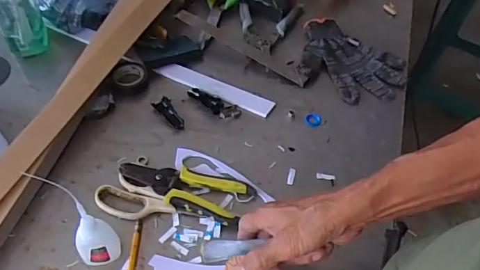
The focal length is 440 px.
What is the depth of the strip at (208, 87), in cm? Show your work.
Edge pixels: (161, 67), (271, 110)
Physical size ≈ 18.6 cm
Apparent size = √((271 - 161)² + (110 - 67)²) = 118 px
Distance from the camera = focal length · physical size / apparent size = 440 · 18.6 / 118 = 69.4 cm
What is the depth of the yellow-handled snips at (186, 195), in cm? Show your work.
Edge pixels: (120, 164), (246, 202)
Physical size ≈ 17.0 cm
Apparent size = √((246 - 120)² + (202 - 164)²) = 132 px
Distance from the camera = focal length · physical size / apparent size = 440 · 17.0 / 132 = 56.7 cm
